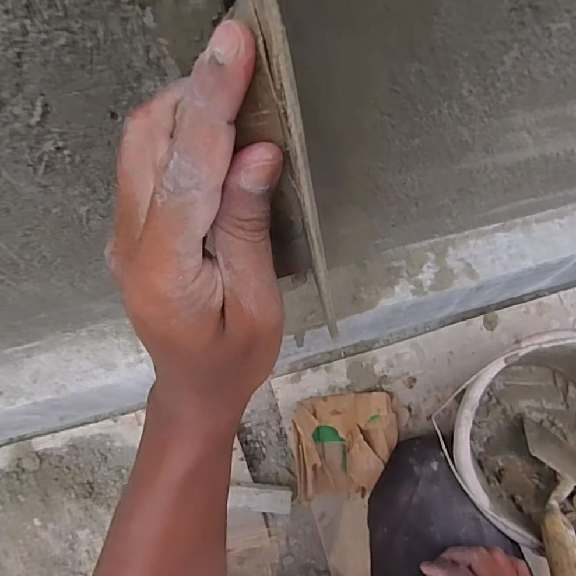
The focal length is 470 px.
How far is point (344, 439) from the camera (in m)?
0.61
